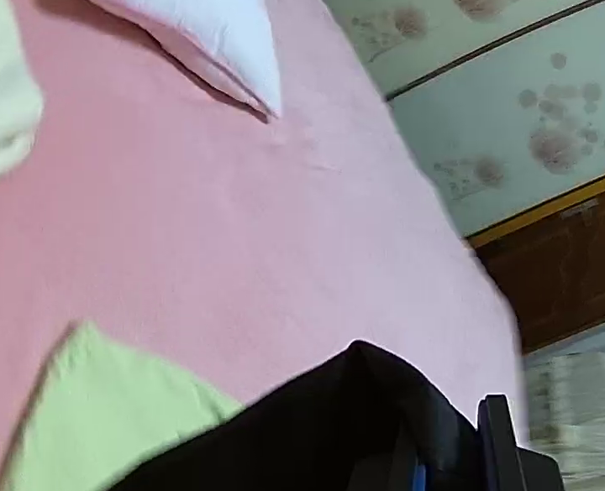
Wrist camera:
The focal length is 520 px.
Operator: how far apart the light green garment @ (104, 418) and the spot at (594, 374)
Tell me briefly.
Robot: 2008 millimetres
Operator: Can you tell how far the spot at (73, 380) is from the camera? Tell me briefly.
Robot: The camera is 325 millimetres from the spot at (73, 380).
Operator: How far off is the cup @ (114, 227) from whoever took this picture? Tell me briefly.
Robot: The camera can't see the cup from here.
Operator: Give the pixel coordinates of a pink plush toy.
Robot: There isn't a pink plush toy in this view.
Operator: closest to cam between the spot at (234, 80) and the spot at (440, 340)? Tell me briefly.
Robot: the spot at (234, 80)
